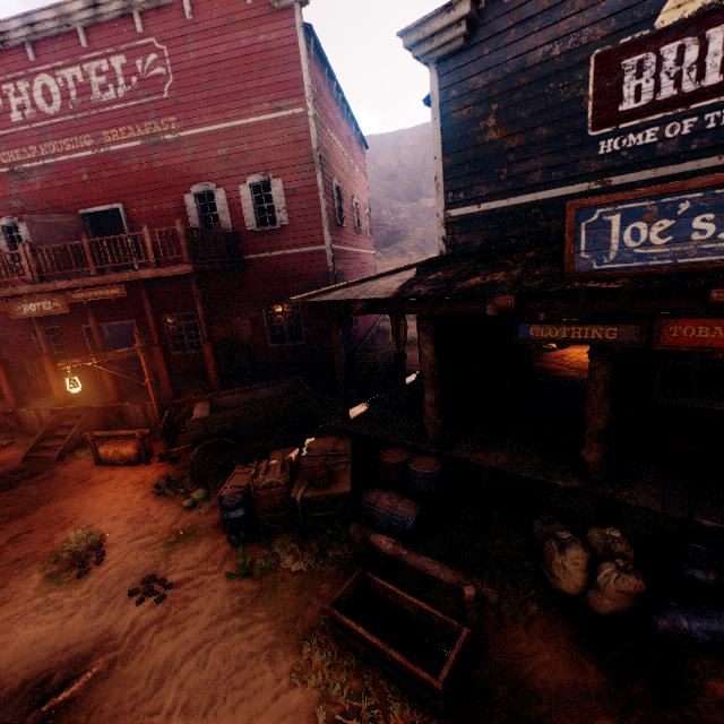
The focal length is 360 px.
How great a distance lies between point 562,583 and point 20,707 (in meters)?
6.38

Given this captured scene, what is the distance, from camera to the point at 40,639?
4.80 m

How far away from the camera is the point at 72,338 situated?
14.4m

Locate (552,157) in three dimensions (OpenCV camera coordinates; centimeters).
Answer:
(304, -326, 577)

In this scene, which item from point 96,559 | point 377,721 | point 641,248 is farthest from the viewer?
point 96,559

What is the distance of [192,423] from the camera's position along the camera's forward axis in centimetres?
746

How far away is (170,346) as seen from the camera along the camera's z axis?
1381 centimetres

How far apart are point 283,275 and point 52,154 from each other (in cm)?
907

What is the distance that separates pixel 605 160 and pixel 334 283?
8.23 metres

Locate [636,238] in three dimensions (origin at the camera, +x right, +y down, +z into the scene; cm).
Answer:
(292, -132, 386)

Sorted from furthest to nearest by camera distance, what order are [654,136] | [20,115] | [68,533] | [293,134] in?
[20,115]
[293,134]
[68,533]
[654,136]

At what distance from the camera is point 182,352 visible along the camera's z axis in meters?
13.8

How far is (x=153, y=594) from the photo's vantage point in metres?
5.27

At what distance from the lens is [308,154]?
11.3 meters

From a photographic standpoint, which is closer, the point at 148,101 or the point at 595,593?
the point at 595,593

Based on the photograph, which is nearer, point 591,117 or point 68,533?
point 591,117

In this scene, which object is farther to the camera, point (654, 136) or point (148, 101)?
point (148, 101)

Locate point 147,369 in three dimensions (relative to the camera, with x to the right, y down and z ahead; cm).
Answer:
(-503, 17, 850)

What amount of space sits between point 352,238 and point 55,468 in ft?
42.5

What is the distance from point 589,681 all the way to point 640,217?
4.78 m

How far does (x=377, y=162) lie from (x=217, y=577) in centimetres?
6784

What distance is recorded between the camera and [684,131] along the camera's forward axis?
479cm

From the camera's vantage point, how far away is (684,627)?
12.2 ft
